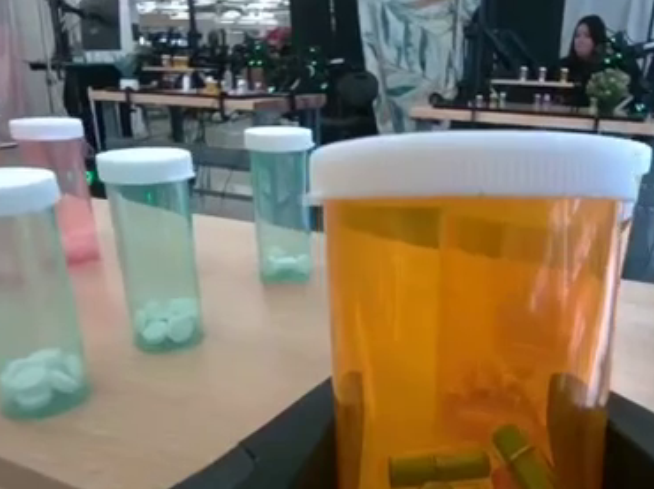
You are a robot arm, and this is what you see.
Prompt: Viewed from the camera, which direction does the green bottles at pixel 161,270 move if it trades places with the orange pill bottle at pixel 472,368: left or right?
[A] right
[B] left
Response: A

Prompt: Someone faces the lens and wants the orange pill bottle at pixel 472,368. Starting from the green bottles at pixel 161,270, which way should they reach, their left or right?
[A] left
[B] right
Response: A

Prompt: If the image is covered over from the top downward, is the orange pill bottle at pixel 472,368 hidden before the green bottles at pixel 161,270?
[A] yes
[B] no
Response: B

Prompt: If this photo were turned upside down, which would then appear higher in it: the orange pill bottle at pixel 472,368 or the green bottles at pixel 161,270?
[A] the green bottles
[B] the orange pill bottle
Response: B

